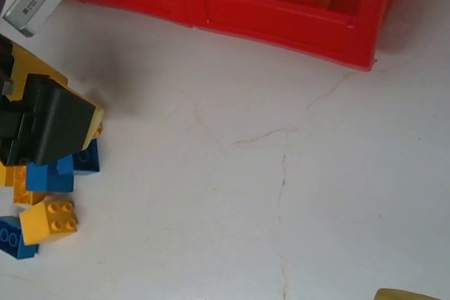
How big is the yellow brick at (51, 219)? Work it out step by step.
True size ≈ 5.0 cm
Edge pixels: (21, 226), (75, 215)
Apparent size = √((75 - 21)² + (226 - 215)²) = 55 px
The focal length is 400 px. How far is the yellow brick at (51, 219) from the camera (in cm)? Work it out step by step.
Depth = focal length × true size / apparent size = 400 × 5.0 / 55 = 36.4 cm
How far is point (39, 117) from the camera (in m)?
0.27
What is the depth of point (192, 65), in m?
0.31
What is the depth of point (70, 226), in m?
0.36
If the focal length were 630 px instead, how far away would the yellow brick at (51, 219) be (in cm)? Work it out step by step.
Depth = focal length × true size / apparent size = 630 × 5.0 / 55 = 57.3 cm
